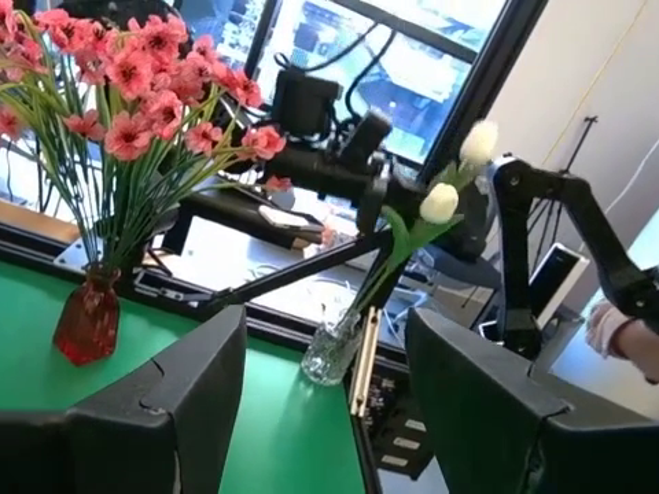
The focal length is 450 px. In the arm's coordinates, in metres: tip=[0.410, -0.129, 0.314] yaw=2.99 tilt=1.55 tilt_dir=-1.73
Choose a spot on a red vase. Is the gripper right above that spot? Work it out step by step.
Red vase: pixel (88, 323)
Going straight down, the gripper lands: below the image
Error right in the image ~ -0.142 m
Error up in the image ~ 0.326 m
Image right, in the arm's axes = (cos(yaw), sin(yaw)) = (cos(2.99), sin(2.99)) = (-0.989, 0.151)
Image up, in the arm's axes = (-sin(yaw), cos(yaw)) = (-0.151, -0.989)
Move = error right * image right + error up * image up = -0.142 * (-0.989, 0.151) + 0.326 * (-0.151, -0.989) = (0.091, -0.344) m
Goal = tip + move = (0.410, -0.129) + (0.091, -0.344) = (0.501, -0.473) m
Length of the move = sqrt(0.091**2 + (-0.344)**2) = 0.356 m
Lined up (within 0.02 m)? 0.356 >= 0.02, so no
